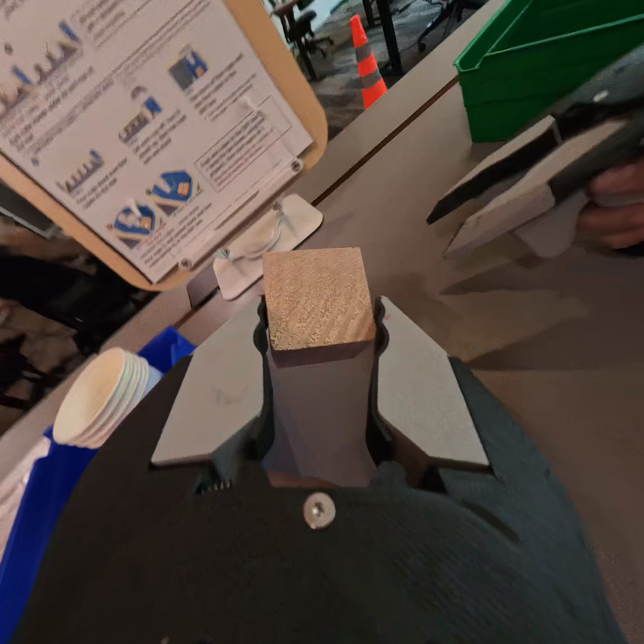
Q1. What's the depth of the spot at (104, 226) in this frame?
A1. Approximately 33.1 centimetres.

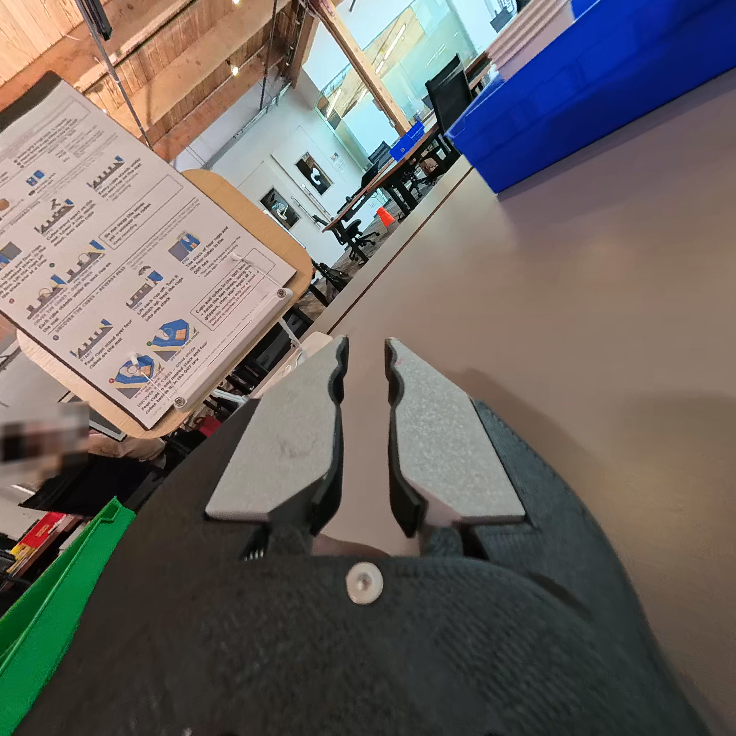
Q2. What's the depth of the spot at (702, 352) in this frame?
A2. Approximately 12.9 centimetres.

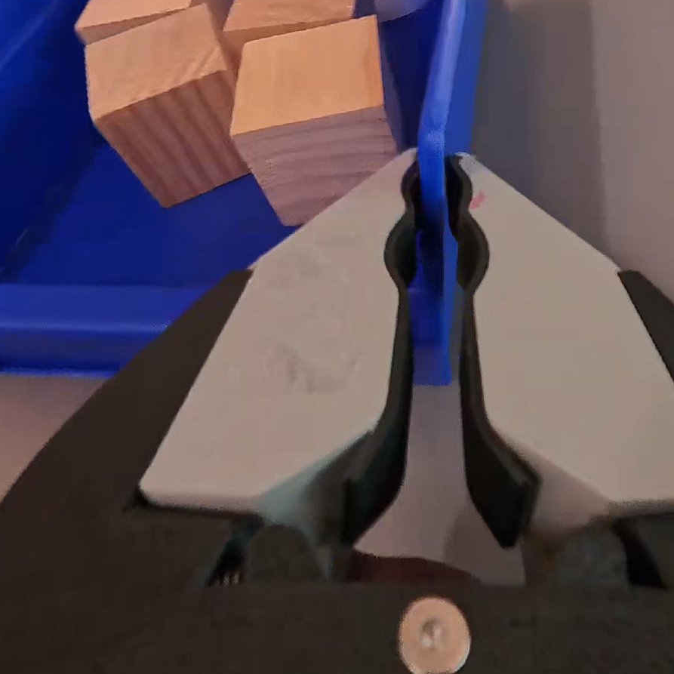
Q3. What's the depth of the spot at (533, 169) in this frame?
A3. Approximately 21.9 centimetres.

